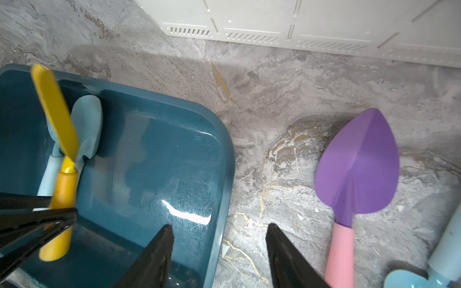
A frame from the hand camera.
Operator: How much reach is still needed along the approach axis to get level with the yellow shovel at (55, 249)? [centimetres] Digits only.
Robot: 4.7
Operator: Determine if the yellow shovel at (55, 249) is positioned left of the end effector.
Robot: Yes.
